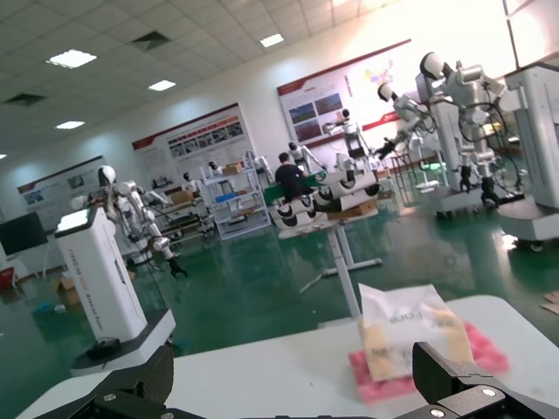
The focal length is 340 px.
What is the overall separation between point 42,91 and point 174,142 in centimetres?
208.7

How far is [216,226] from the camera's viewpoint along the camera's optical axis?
5858 mm

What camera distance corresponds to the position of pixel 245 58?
5.757m

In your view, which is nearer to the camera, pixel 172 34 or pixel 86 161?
pixel 172 34

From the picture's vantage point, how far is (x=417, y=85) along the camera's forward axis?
17.079 ft

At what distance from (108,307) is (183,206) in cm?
371.8

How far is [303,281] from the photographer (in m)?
2.826

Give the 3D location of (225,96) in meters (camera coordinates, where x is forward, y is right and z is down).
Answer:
(6.022, -0.974, -2.026)

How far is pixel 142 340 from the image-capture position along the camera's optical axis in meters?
2.043

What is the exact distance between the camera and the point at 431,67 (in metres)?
2.094

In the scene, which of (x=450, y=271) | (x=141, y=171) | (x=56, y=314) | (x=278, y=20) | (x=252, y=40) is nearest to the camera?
(x=450, y=271)

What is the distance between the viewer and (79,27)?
359.9cm

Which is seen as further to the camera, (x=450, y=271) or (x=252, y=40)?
(x=252, y=40)

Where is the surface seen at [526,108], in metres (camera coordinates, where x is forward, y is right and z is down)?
(1.944, 1.409, -0.590)

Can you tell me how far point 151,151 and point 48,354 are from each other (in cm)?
407.9

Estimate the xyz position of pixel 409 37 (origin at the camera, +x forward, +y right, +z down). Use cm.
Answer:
(546.3, 206.4, -279.5)

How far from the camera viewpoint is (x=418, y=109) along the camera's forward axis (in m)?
2.807

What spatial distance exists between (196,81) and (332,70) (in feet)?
7.835

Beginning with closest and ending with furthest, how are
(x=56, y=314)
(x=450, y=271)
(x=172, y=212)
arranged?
(x=450, y=271) < (x=56, y=314) < (x=172, y=212)

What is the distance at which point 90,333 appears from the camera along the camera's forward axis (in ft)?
10.550

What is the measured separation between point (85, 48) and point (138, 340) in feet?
11.973

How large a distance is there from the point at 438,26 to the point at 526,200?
3.883 metres

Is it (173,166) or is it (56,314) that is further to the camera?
(173,166)
